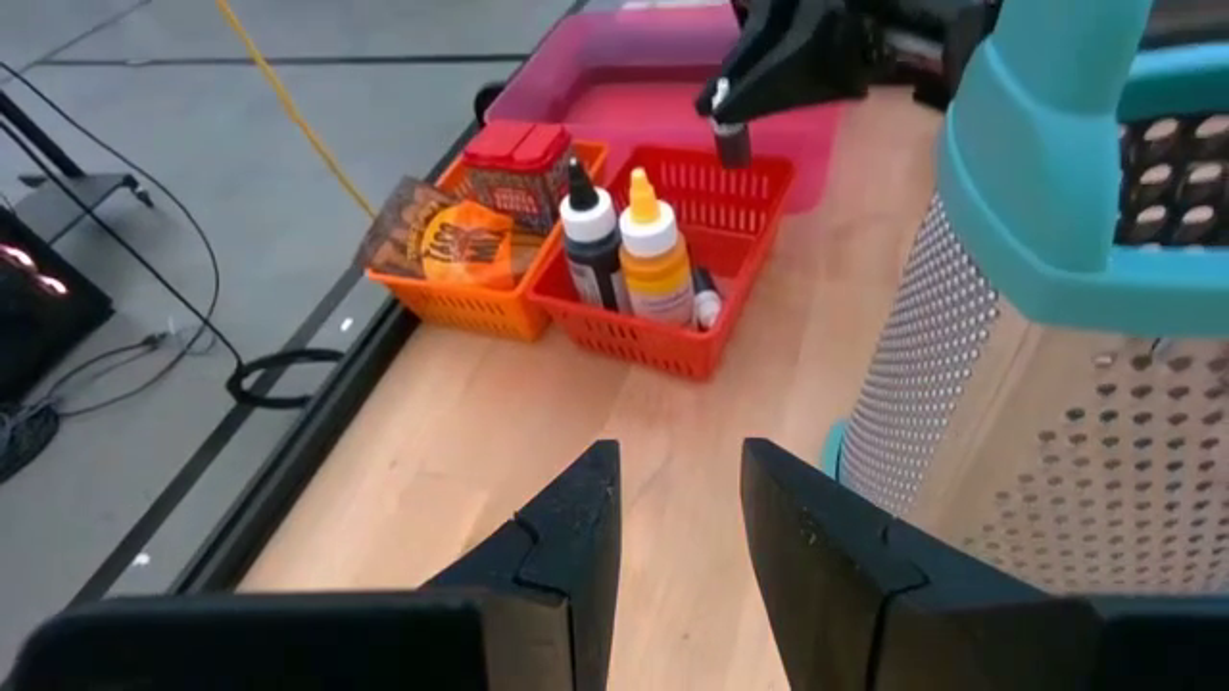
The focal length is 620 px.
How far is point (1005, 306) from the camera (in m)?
0.14
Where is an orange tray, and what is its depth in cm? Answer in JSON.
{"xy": [496, 313], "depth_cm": 37.6}
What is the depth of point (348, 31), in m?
3.20
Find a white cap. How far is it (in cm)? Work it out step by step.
Position in the image: (590, 223)
Opposite edges: (564, 223), (614, 210)
Size in pixels = sqrt((614 - 564)^2 + (223 - 210)^2) = 52 px
True size ≈ 2.6 cm
Depth = focal length * true size / size in pixels = 620 * 2.6 / 52 = 31.0 cm
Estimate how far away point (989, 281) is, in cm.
14.2
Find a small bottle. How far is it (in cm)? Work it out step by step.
Position in the image: (655, 260)
Opposite edges: (620, 254), (684, 244)
Size in pixels = sqrt((684 - 620)^2 + (254 - 244)^2) = 65 px
True size ≈ 3.2 cm
Depth = focal length * true size / size in pixels = 620 * 3.2 / 65 = 30.5 cm
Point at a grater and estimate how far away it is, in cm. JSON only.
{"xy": [1034, 438], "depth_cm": 15.7}
